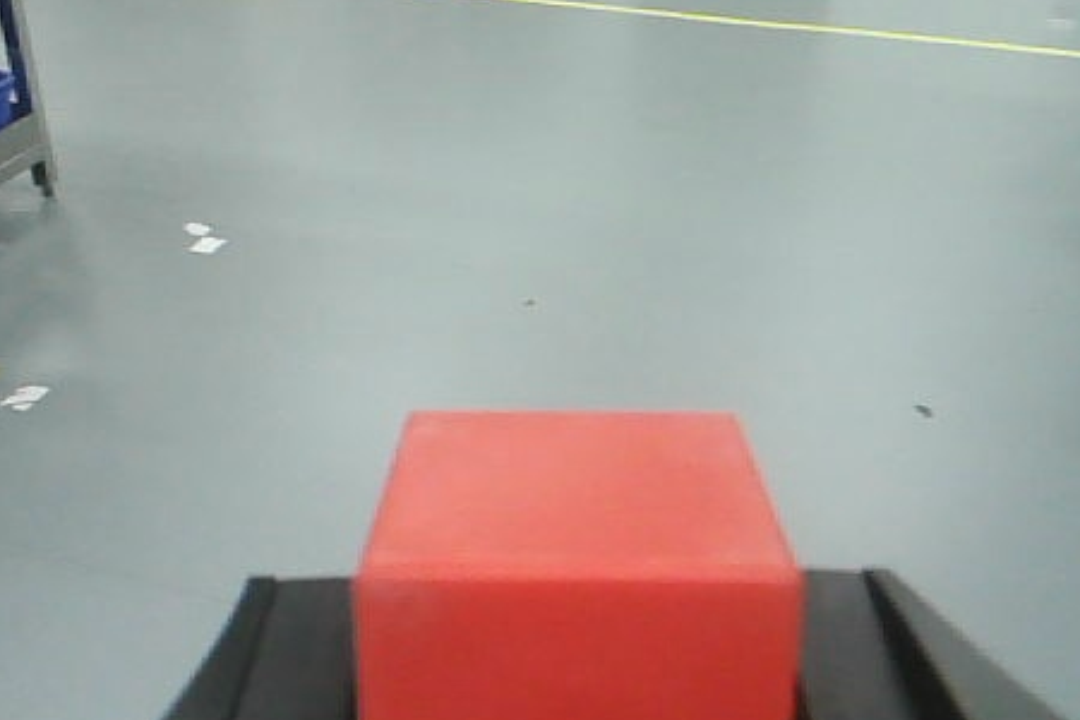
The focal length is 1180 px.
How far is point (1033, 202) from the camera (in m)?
2.659
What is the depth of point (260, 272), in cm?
226.4
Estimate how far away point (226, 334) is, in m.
2.064
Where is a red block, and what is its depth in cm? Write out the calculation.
Pixel: (579, 582)
Edges: (358, 672), (795, 672)
Span in pixels = 795 - 358 = 437 px
Real span ≈ 3.2 cm
Depth = focal length × real span / span in pixels = 1180 × 3.2 / 437 = 8.6 cm
